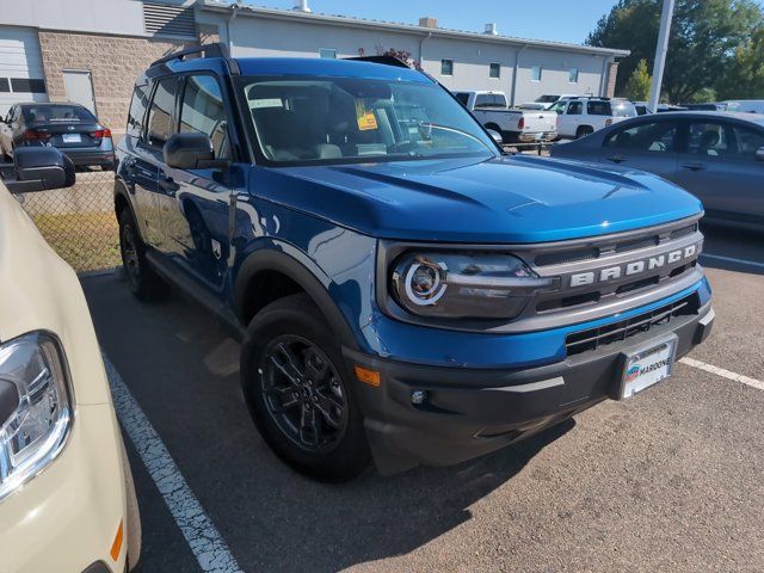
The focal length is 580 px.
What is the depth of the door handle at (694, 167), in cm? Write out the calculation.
Opposite edges: (681, 167), (704, 167)
Actual size ≈ 28.6 cm
Apparent size = 704 − 681 = 23 px
Distance = focal length × actual size / apparent size = 580 × 28.6 / 23 = 721.2 cm
